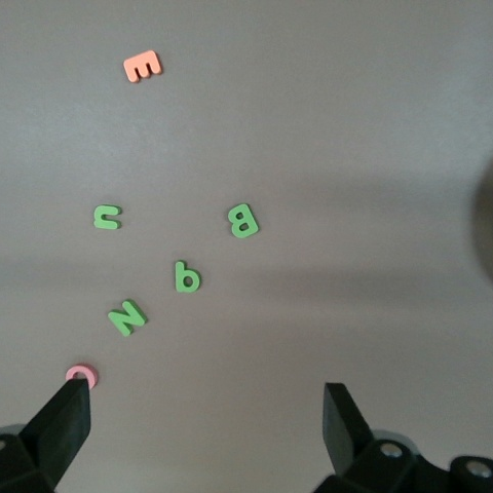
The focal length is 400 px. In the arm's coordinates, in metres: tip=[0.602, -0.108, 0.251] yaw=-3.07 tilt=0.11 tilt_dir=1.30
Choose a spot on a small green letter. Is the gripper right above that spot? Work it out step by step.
Small green letter: pixel (241, 218)
Going straight down, the gripper lands at: (230, 265)
Offset right in the image ≈ 0.012 m
Offset up in the image ≈ 0.049 m
Image right, in the arm's axes = (cos(yaw), sin(yaw)) = (cos(-3.07), sin(-3.07)) = (-0.997, -0.072)
Image up, in the arm's axes = (-sin(yaw), cos(yaw)) = (0.072, -0.997)
Move = offset right × image right + offset up × image up = 0.012 × (-0.997, -0.072) + 0.049 × (0.072, -0.997) = (-0.008, -0.050) m
New position = tip + move = (0.602, -0.108) + (-0.008, -0.050) = (0.594, -0.158) m
Distance to move = √((-0.008)² + (-0.050)²) = 0.051 m
Lined up (within 0.02 m)? 0.051 ≥ 0.02, so no
